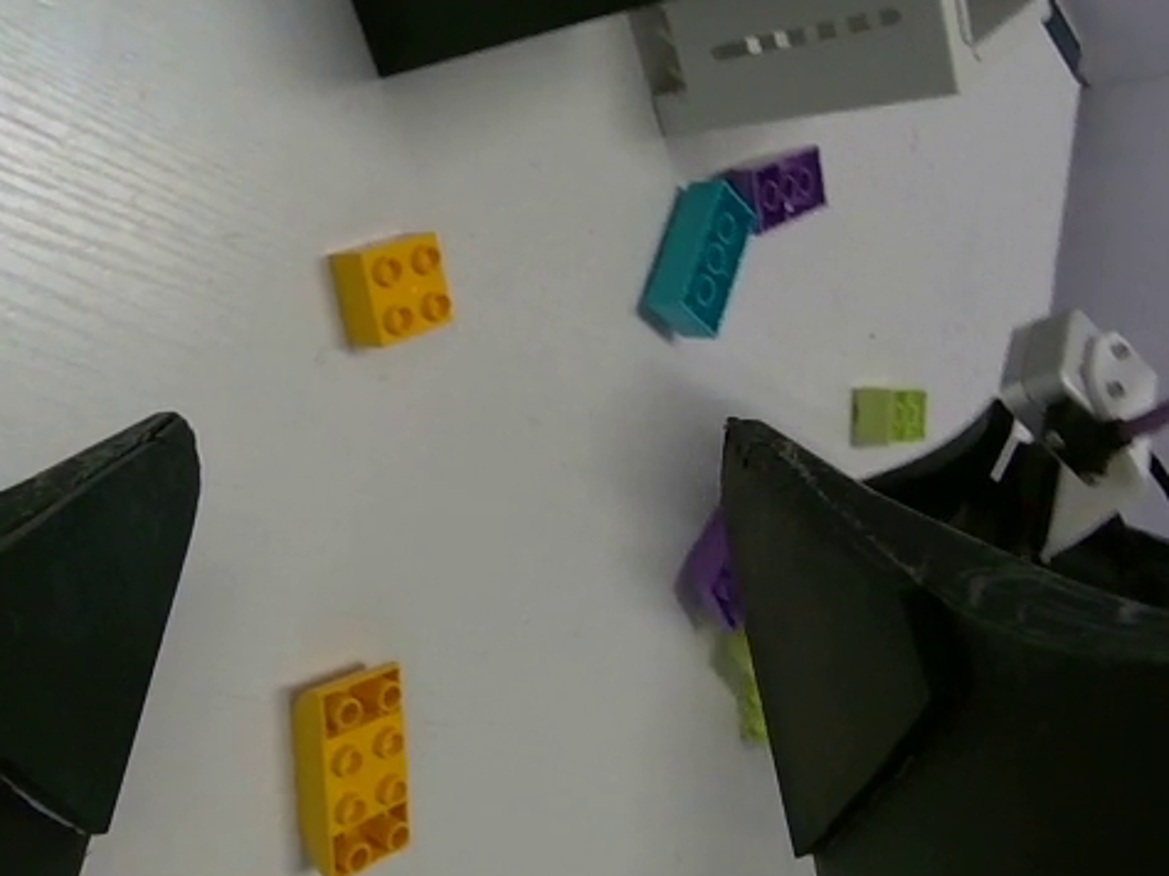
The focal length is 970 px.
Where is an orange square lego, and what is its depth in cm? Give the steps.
Position in the image: (393, 287)
Edge pixels: (338, 303), (447, 278)
Size in the image = √((447 - 338)² + (303 - 278)²) = 112 px
True size ≈ 3.7 cm
Distance from the camera = focal length × true size / size in the image = 970 × 3.7 / 112 = 32.0 cm
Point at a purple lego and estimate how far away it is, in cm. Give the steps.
Position in the image: (785, 186)
Edge pixels: (770, 160), (789, 221)
Size in the image = √((789 - 770)² + (221 - 160)²) = 64 px
True size ≈ 3.2 cm
Distance from the camera = focal length × true size / size in the image = 970 × 3.2 / 64 = 48.5 cm
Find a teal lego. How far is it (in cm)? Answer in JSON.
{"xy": [701, 255], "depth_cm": 42.4}
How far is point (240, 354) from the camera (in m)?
0.298
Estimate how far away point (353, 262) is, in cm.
31.0
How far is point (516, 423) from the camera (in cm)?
37.9
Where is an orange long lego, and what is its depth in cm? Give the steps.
Position in the image: (353, 773)
Edge pixels: (294, 777), (404, 771)
Size in the image = √((404 - 294)² + (777 - 771)²) = 110 px
True size ≈ 3.6 cm
Distance from the camera = focal length × true size / size in the image = 970 × 3.6 / 110 = 31.7 cm
